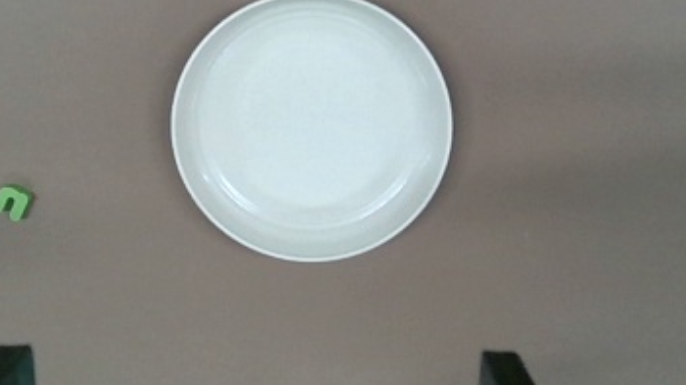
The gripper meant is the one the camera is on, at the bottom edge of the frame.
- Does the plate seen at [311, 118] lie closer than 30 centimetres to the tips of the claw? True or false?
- false
